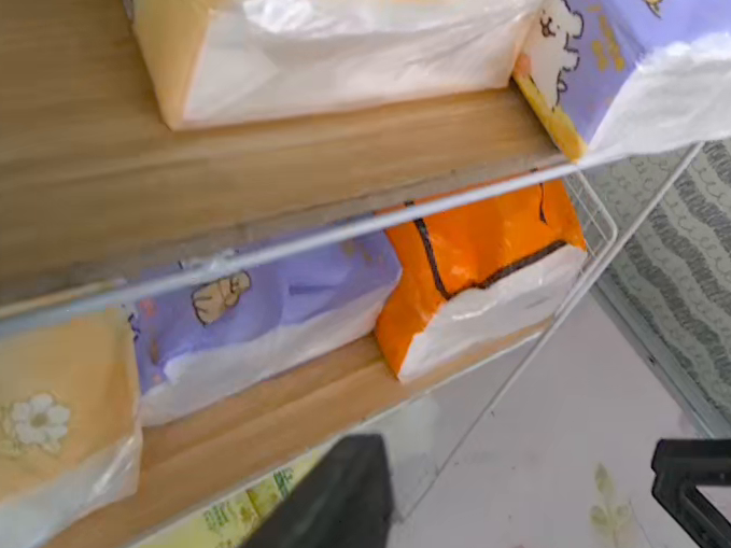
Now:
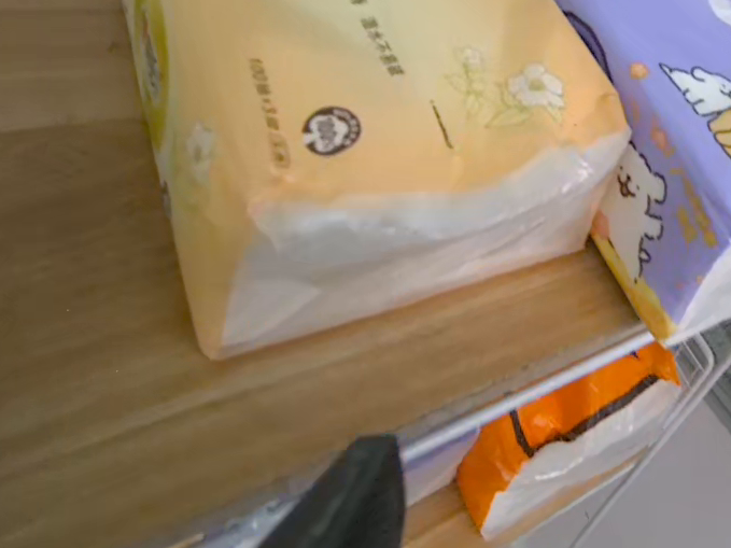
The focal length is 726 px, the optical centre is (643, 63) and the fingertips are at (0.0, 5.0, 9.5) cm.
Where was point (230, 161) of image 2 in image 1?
out of view
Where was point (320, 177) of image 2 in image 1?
out of view
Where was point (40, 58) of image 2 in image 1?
out of view
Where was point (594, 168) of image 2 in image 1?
out of view
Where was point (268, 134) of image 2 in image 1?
out of view
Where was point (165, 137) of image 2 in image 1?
out of view
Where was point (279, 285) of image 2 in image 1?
[241, 59]
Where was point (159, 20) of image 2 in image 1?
out of view
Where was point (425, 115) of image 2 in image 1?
out of view
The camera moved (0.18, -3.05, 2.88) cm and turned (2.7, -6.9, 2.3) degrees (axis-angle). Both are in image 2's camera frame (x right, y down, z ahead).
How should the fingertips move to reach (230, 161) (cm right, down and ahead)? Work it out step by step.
Match in image 1: out of view, so can't triangulate
Estimated depth ≈ 13.8 cm
Right of the camera ≈ -7.9 cm
Down from the camera ≈ 1.7 cm
From the fingertips = (right, down, depth) − fingertips = (-7.9, 1.7, 13.8) − (0.0, 5.0, 9.5) = (-7.9, -3.3, 4.3) cm
Between the fingers? no
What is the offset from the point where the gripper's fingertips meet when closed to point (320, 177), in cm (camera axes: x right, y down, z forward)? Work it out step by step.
Match in image 1: out of view, so can't triangulate
Estimated depth ≈ 14.1 cm
Right of the camera = (x − centre x) × depth ÷ focal length = (320 − 643) × 14.1 ÷ 726 = -6.3 cm
Down from the camera = (y − centre y) × depth ÷ focal length = (177 − 63) × 14.1 ÷ 726 = 2.2 cm
From the fingertips = (right, down, depth) − fingertips = (-6.3, 2.2, 14.1) − (0.0, 5.0, 9.5) = (-6.3, -2.8, 4.6) cm
Between the fingers? no
